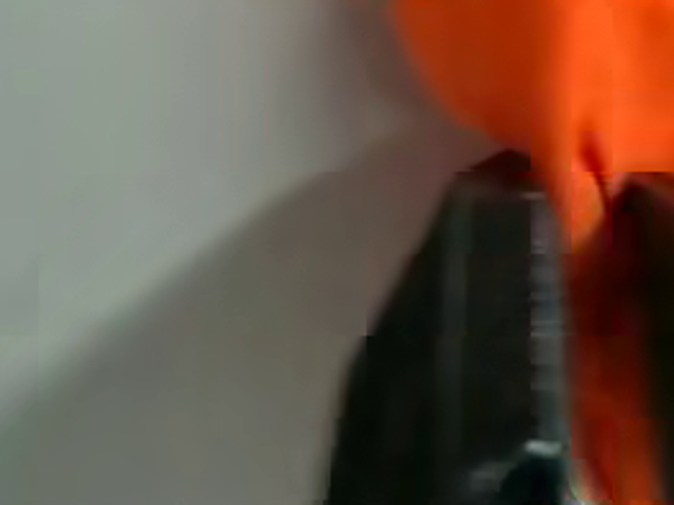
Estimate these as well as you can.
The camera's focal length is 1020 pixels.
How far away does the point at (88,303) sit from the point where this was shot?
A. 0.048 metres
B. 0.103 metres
B. 0.103 metres
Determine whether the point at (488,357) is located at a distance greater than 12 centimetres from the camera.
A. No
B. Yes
A. No
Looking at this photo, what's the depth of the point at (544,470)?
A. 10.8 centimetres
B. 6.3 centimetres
B. 6.3 centimetres
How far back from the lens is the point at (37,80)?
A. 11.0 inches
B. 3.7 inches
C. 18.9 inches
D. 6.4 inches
B. 3.7 inches
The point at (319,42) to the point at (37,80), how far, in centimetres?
2.6 centimetres.
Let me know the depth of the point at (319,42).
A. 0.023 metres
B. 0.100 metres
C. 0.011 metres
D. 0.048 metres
B. 0.100 metres
